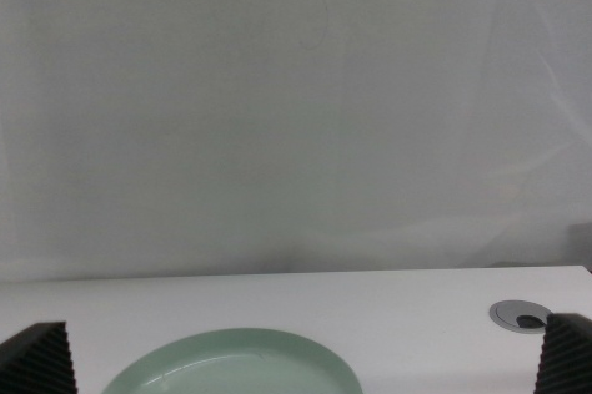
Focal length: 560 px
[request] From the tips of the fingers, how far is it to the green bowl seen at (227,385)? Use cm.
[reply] roughly 33.5 cm
